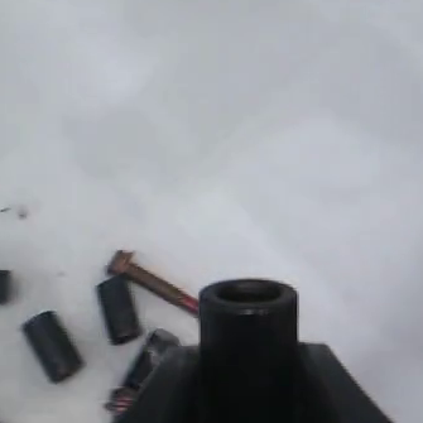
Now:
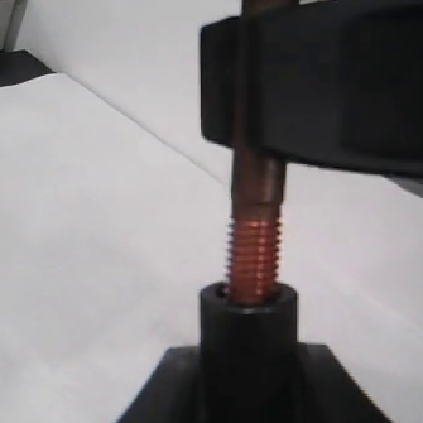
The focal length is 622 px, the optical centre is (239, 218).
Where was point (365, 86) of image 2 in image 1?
moved
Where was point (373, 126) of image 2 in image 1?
moved
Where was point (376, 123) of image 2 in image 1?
moved
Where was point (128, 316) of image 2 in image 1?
[277, 99]
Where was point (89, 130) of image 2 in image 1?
out of view
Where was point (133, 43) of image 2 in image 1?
out of view
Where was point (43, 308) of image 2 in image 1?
[183, 87]
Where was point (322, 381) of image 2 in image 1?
on the gripper
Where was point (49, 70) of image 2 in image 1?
out of view
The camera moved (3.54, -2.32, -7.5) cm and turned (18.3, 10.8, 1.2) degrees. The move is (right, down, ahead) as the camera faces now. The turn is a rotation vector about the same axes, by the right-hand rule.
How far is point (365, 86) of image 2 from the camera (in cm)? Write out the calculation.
Match in image 1: it moved, so can't triangulate
Estimated depth ≈ 9.4 cm
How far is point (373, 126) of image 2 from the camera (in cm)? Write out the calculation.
Match in image 1: it moved, so can't triangulate
Estimated depth ≈ 9.5 cm
